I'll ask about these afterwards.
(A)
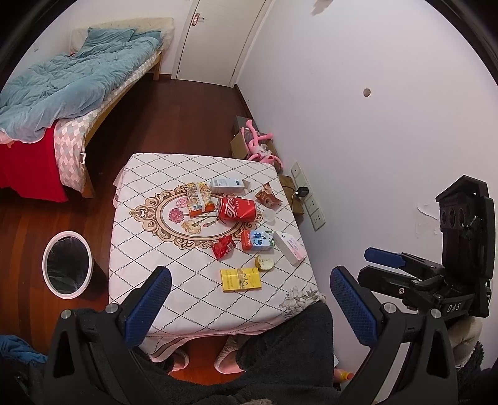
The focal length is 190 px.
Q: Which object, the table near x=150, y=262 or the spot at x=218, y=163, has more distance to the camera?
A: spot at x=218, y=163
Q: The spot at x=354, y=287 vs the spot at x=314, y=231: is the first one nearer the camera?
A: yes
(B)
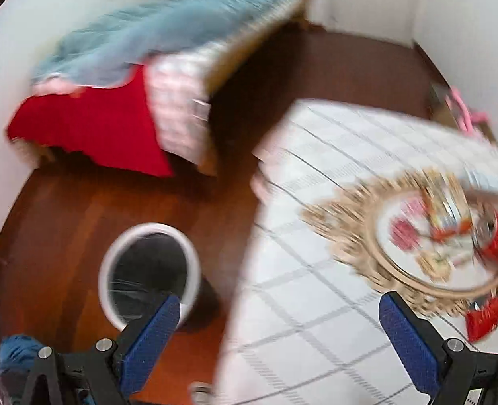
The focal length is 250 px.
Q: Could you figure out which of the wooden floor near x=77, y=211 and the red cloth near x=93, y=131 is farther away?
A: wooden floor
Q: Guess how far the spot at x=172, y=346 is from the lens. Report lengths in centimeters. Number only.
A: 60.8
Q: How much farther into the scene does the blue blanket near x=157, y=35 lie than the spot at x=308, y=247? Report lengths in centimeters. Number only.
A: 24.8
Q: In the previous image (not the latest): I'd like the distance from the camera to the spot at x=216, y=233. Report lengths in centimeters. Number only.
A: 52.1
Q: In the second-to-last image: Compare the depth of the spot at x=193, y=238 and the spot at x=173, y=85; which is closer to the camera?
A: spot at x=193, y=238
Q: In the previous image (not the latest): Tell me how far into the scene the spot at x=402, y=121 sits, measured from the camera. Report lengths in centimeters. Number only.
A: 51.9
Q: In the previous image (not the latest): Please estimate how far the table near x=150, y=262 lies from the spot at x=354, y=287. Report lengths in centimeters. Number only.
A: 44.8
